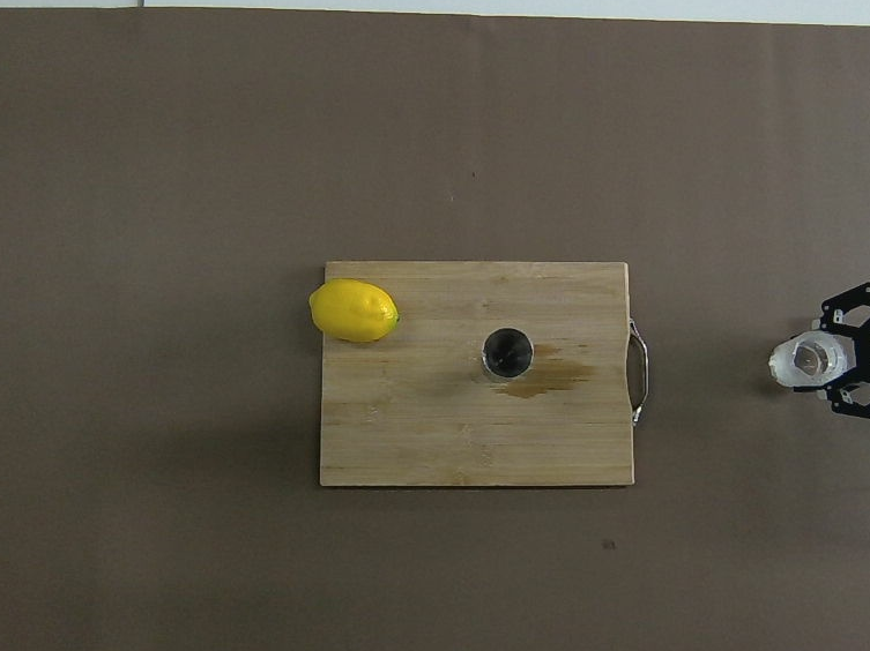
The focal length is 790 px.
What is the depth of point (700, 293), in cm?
89.0
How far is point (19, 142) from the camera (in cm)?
89.9
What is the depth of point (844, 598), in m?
0.848
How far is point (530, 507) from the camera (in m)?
0.854
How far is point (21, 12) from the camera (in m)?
0.931
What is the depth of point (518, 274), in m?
0.871
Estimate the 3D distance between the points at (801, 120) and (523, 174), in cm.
33.3
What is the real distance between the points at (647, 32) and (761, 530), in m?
0.580
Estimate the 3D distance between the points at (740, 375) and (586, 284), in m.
0.201
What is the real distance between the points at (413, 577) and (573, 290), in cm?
35.5
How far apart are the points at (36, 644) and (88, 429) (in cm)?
22.4
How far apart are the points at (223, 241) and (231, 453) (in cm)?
23.5
